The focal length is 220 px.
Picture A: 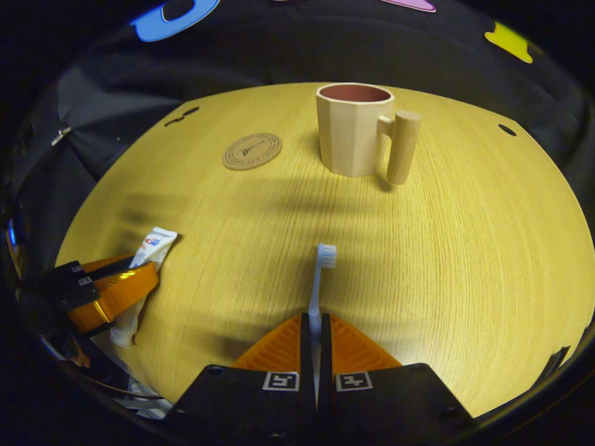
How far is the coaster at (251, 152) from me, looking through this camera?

Estimated at 11.1 inches.

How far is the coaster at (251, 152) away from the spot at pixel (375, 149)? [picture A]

Around 6.8 inches.

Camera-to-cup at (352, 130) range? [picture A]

About 6.8 inches.

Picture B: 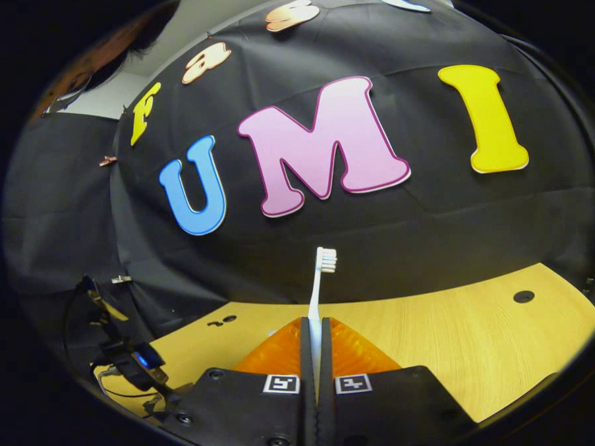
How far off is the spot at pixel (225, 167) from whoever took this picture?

I'd estimate 21.4 inches.

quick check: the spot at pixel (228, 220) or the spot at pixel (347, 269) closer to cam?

The spot at pixel (347, 269) is closer to the camera.

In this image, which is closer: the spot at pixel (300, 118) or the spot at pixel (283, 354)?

The spot at pixel (283, 354) is closer.

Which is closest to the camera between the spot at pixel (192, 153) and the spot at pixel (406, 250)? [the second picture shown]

The spot at pixel (406, 250), by the look of it.

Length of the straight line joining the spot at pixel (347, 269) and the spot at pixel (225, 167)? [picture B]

roughly 17.5 inches

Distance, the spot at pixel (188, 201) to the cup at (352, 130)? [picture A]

About 8.5 inches.

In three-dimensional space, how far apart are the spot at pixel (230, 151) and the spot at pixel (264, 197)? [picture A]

Around 5.1 inches, point to point.

